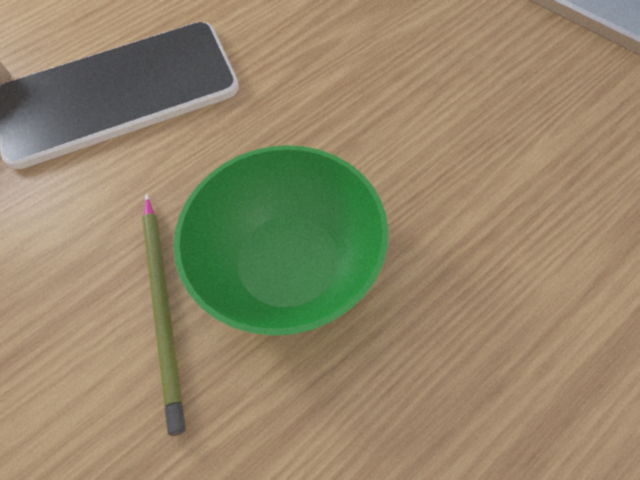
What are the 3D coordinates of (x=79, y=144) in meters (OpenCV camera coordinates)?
(-0.152, -0.060, 0.317)

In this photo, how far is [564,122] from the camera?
0.313 meters

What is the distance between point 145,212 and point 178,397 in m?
0.109

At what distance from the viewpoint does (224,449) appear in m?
0.234

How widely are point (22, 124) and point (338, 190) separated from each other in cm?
21.4

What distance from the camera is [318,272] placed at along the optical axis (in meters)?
0.269

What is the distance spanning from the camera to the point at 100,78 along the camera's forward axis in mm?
339

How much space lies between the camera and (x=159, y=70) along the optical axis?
0.340 m

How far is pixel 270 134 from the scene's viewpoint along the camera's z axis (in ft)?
1.050

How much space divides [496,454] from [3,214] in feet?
0.992

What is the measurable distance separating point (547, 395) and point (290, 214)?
6.32 inches

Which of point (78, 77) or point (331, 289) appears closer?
point (331, 289)

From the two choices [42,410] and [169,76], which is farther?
[169,76]

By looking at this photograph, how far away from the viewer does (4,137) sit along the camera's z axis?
12.55 inches

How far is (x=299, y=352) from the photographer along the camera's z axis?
253 mm

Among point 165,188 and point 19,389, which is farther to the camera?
point 165,188

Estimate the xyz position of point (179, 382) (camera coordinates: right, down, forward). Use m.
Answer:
(-0.069, 0.070, 0.245)

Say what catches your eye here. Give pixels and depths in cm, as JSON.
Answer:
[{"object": "phone", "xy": [112, 94], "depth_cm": 33.2}]
